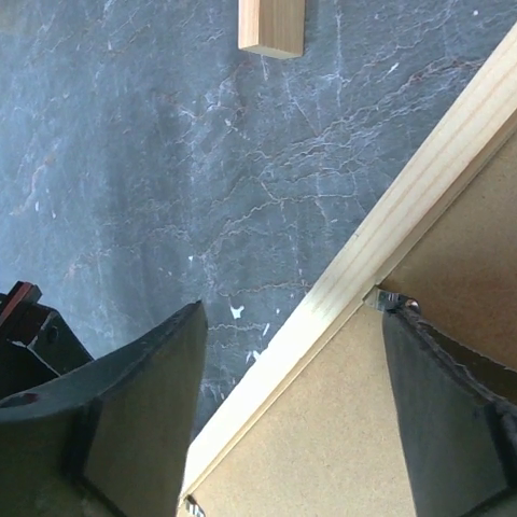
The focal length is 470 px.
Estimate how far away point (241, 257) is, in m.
0.22
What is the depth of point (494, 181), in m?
0.13
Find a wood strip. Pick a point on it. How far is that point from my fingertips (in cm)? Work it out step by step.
Where the fingertips would meet: pixel (294, 312), depth ≈ 15.0 cm
Wood strip: pixel (265, 29), depth ≈ 16.8 cm
Ahead = object depth − fingertip depth = 16.8 − 15.0 = 1.8 cm
Right of the fingertips ≈ -1.1 cm
Down from the fingertips ≈ -10.1 cm
Total distance = √(ahead² + right² + down²) = √(1.8² + (-1.1)² + (-10.1)²) = 10.3 cm
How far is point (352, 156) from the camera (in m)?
0.17
